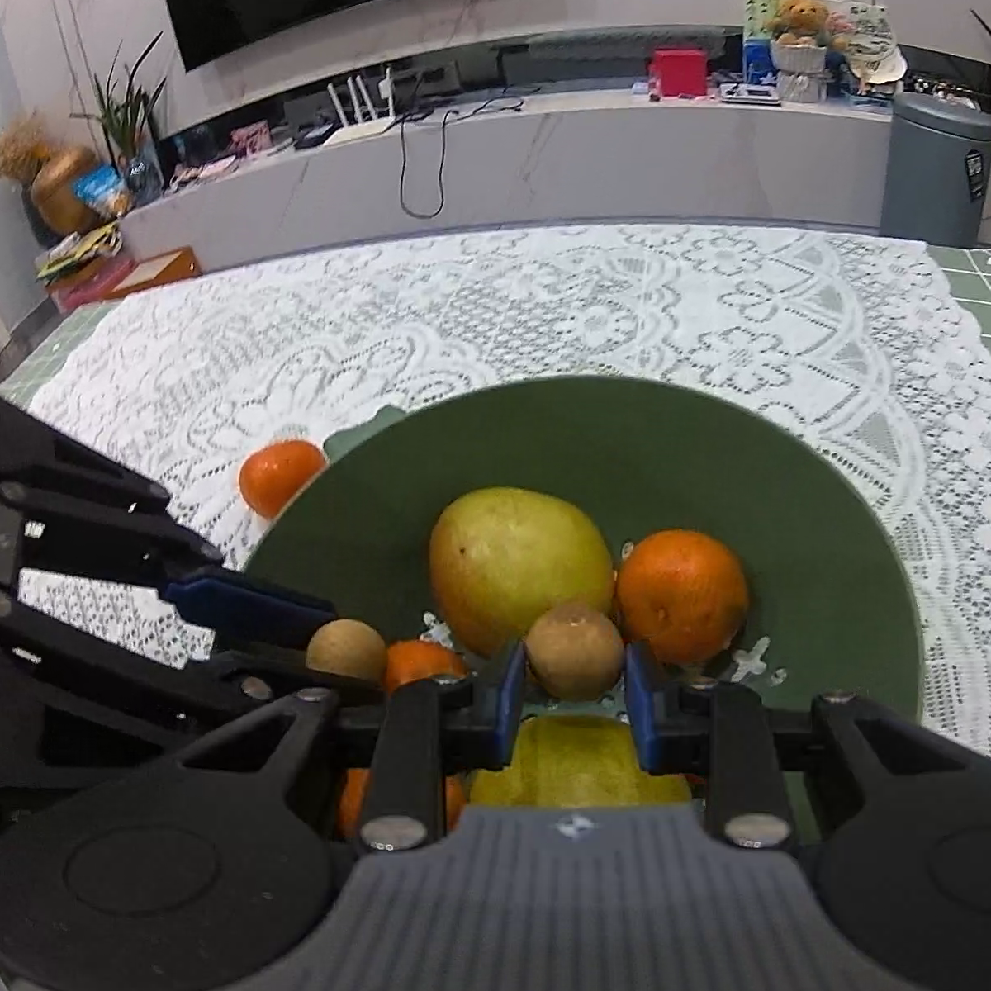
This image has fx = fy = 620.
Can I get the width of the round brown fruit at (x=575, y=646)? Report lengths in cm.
That'd be about 2.2cm.
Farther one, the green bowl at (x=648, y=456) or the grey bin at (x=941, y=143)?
The grey bin is deeper.
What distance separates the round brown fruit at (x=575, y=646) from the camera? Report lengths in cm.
Somewhere near 13.9cm.
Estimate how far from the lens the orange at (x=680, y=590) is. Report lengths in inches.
Approximately 8.0in.
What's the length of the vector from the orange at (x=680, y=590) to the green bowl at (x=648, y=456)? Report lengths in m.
Somewhere around 0.051m.
